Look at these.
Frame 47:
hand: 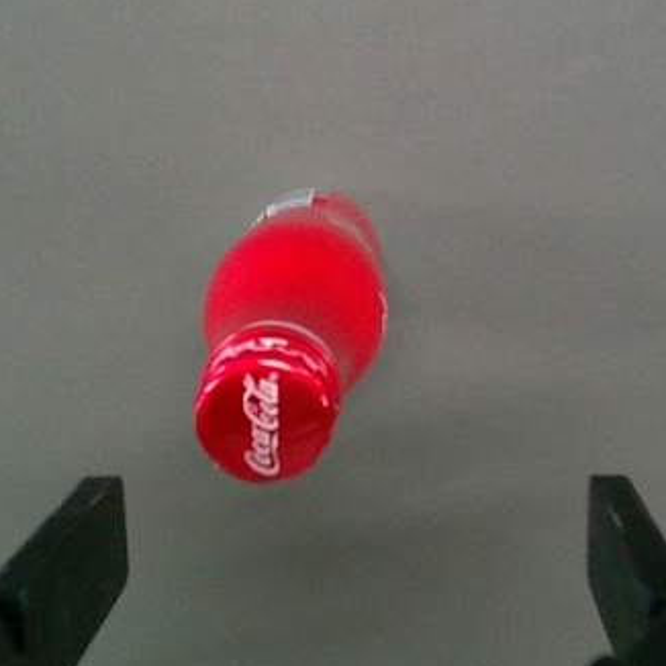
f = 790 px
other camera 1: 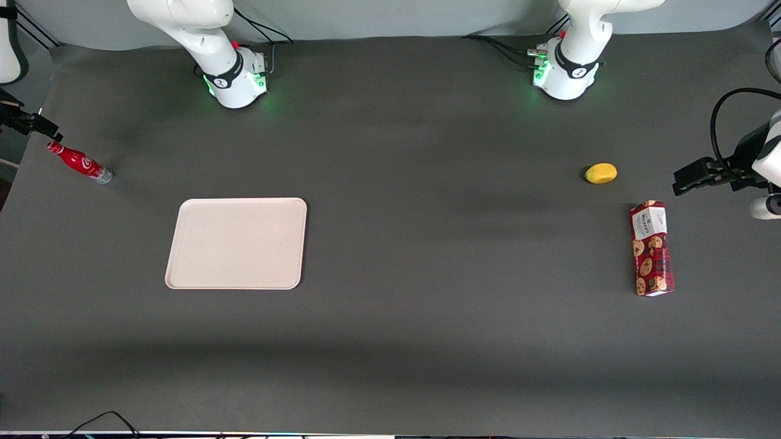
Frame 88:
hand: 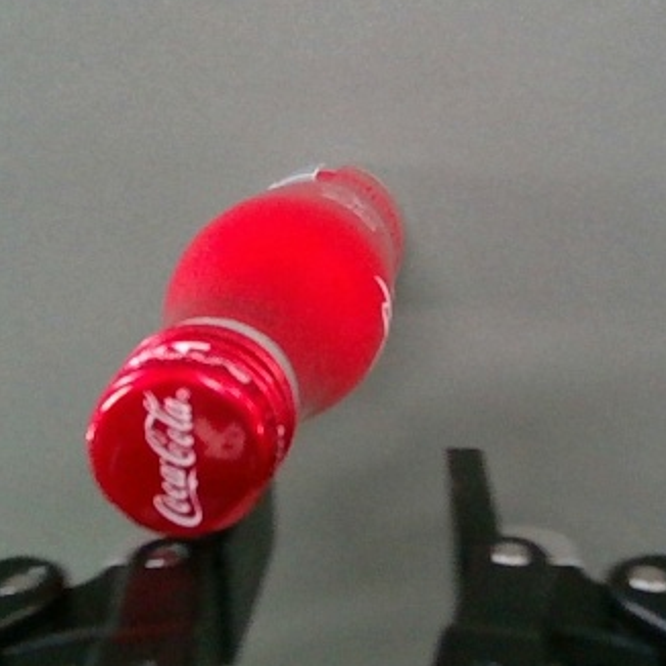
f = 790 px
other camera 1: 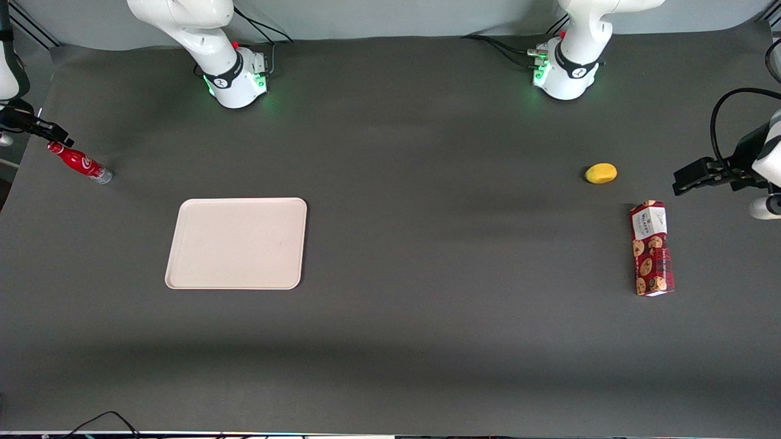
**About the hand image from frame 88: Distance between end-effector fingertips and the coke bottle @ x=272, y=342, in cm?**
4.4

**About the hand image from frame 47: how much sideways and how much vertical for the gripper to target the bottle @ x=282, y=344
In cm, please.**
1.2 left, 2.9 up

